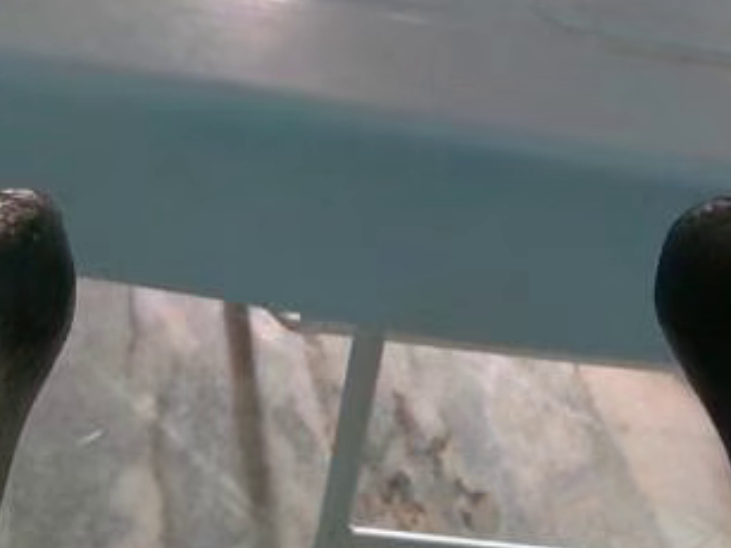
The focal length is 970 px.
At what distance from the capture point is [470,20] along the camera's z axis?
0.544 feet

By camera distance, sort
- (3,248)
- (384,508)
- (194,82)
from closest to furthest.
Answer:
(3,248)
(194,82)
(384,508)

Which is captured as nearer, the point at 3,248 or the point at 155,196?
the point at 3,248

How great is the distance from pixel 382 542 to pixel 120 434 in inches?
13.23

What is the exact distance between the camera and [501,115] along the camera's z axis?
0.144 m

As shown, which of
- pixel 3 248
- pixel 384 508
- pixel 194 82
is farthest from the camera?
pixel 384 508

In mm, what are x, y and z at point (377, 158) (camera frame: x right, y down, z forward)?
(2, -17, 140)

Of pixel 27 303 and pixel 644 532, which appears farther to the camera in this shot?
pixel 644 532

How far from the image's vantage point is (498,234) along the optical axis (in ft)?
0.479

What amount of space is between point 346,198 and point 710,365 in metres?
0.062

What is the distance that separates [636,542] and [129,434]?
1.692 feet

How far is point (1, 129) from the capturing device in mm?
137

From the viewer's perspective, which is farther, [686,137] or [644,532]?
[644,532]

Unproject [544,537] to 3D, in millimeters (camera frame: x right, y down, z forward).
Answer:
(172, 254, 981)

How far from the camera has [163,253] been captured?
0.149 m

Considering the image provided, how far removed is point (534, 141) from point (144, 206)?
58 millimetres

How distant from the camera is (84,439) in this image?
3.224 ft

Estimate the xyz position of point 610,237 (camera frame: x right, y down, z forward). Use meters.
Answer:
(0.036, -0.006, 0.146)

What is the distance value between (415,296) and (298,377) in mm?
939

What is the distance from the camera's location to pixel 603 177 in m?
0.142

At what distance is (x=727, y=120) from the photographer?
15.4 cm

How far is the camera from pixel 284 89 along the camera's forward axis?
14.0 cm
